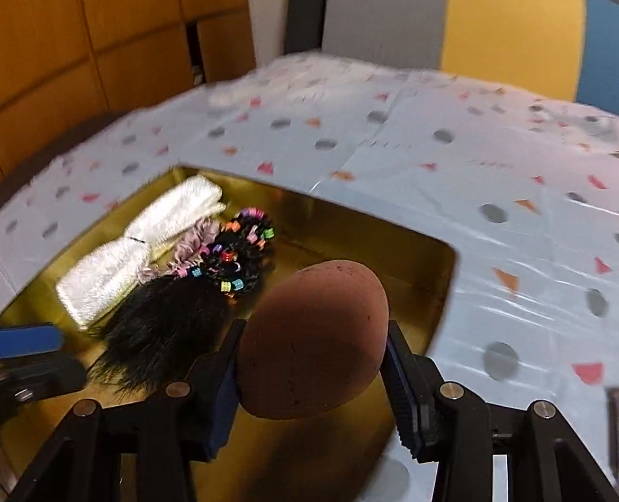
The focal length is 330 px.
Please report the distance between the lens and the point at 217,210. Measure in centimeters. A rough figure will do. 29 cm
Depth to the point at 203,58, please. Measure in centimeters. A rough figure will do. 104 cm
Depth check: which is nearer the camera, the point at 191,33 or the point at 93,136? The point at 93,136
